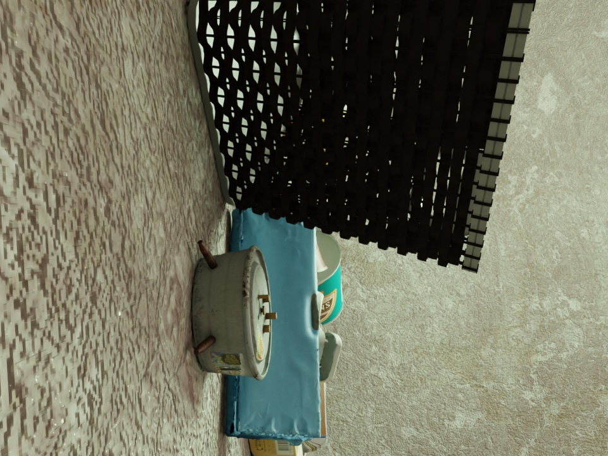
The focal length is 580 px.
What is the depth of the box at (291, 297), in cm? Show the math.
Opposite edges: (266, 213), (266, 439)
Physical size ~ 22.2 cm
Size in pixels = 439 - 213 = 226 px
Depth = focal length * physical size / size in pixels = 580 * 22.2 / 226 = 57.0 cm
